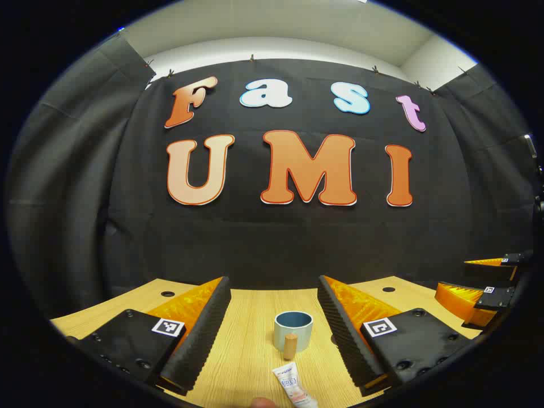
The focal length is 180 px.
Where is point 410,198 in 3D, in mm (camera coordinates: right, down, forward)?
(677, -34, 699)

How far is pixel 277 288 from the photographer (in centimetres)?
71.0

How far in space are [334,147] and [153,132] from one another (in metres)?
0.92

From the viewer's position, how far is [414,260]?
0.70m

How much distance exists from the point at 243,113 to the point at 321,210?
612mm

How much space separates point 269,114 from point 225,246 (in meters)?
0.69

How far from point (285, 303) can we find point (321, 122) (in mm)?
874

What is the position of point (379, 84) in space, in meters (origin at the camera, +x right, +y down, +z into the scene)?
(0.659, -0.847, 0.733)

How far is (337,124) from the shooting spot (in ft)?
2.37

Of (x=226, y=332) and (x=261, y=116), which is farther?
(x=261, y=116)

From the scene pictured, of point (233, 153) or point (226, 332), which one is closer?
point (226, 332)

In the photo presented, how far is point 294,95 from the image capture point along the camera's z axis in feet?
2.45

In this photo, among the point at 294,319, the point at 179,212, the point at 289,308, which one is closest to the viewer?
the point at 294,319

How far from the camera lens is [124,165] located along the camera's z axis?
646 millimetres

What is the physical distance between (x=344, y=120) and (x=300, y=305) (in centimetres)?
91.5

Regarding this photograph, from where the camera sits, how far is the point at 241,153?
0.72 metres

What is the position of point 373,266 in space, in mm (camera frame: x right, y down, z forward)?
(472, 327, 706)

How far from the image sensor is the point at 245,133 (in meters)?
0.74

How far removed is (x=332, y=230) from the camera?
70.9 cm

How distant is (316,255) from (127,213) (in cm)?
88.5

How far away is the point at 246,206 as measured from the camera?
0.71 m

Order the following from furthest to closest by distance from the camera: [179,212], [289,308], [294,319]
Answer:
1. [179,212]
2. [289,308]
3. [294,319]

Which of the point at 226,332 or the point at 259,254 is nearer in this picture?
the point at 226,332
